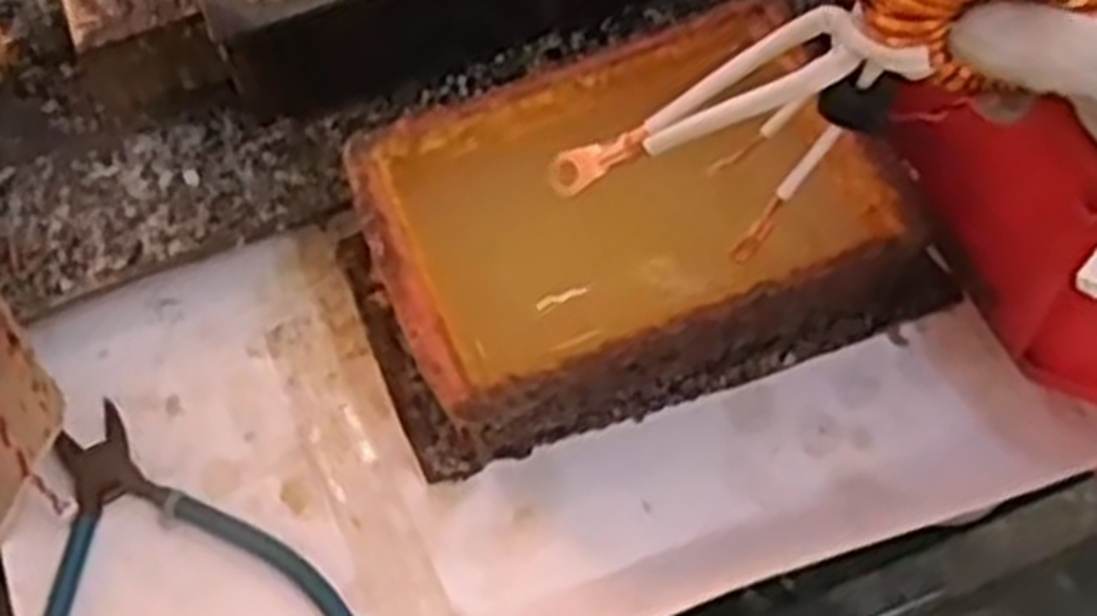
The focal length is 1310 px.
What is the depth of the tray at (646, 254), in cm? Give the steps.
Edge pixels: (368, 341), (891, 154)
Physical size ≈ 22.9 cm
Size in pixels = √((891 − 368)² + (341 − 154)²) = 555 px
Distance = focal length × physical size ÷ size in pixels = 1310 × 22.9 ÷ 555 = 54.1 cm
